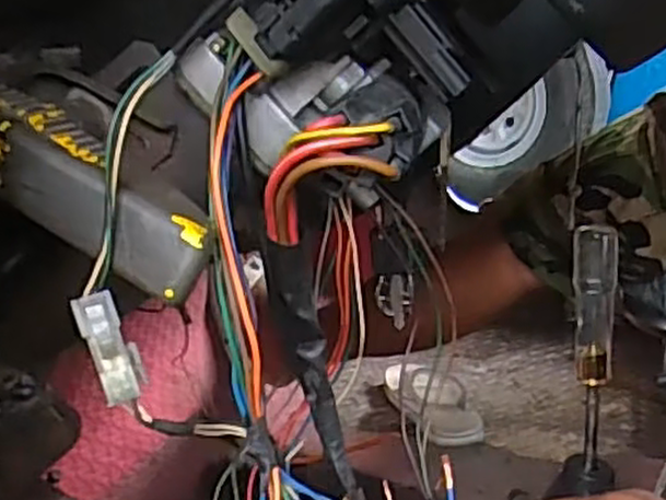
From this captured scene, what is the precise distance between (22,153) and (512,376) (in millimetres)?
1176

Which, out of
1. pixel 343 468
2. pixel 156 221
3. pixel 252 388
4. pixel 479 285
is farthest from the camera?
pixel 479 285

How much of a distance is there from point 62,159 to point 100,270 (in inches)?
1.54

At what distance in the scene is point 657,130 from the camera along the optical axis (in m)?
0.797

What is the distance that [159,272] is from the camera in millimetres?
267

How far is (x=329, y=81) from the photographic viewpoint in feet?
1.015

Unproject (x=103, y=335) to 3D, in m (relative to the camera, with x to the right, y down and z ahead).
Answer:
(-0.070, 0.027, 0.263)

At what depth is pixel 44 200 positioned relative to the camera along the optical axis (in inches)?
10.89

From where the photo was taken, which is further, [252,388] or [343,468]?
[343,468]

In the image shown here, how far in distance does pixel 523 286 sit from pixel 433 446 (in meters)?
0.304

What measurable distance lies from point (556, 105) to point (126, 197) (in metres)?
2.523

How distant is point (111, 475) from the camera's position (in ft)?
2.980

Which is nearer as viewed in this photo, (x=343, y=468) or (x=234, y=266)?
(x=234, y=266)

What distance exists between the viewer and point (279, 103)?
0.313 metres

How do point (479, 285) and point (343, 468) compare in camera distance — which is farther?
point (479, 285)

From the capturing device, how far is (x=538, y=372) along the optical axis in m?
1.357

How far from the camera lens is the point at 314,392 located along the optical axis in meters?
0.370

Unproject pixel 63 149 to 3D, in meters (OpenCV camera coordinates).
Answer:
(-0.086, -0.033, 0.278)

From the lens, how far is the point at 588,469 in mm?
777

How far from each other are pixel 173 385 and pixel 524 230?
0.473 metres

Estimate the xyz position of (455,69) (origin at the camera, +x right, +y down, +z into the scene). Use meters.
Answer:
(0.042, -0.061, 0.270)

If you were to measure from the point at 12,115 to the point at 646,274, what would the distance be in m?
0.716

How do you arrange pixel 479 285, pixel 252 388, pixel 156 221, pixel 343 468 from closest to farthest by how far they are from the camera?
pixel 156 221 → pixel 252 388 → pixel 343 468 → pixel 479 285
